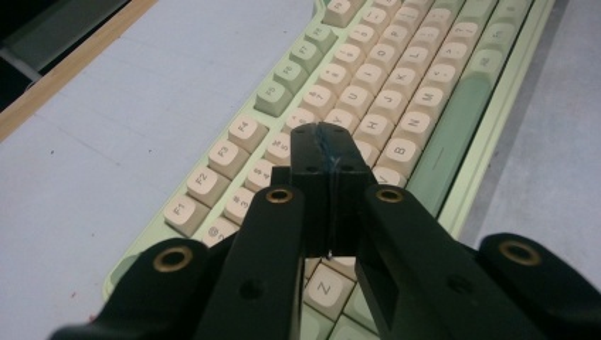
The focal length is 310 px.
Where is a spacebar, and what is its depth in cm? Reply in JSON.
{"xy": [431, 180], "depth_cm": 14.4}
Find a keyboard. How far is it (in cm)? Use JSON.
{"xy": [399, 70], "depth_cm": 18.1}
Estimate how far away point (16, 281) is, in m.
0.207
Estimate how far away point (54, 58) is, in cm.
131.4
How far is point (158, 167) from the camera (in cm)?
23.0
